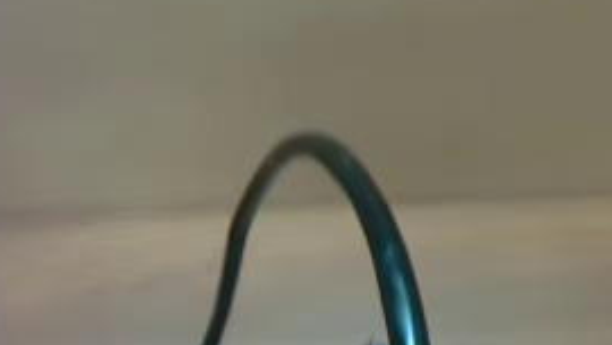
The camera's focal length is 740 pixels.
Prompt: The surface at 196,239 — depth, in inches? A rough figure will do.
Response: Around 27 inches.

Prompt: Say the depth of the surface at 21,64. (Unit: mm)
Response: It's 582 millimetres away.

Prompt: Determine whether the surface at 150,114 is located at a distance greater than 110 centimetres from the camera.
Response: No

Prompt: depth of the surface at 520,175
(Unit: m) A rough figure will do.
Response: It's about 0.66 metres away.

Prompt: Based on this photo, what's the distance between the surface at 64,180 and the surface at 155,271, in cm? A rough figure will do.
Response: About 11 centimetres, straight-line.

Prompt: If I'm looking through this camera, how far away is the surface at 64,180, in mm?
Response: Somewhere near 687 millimetres.

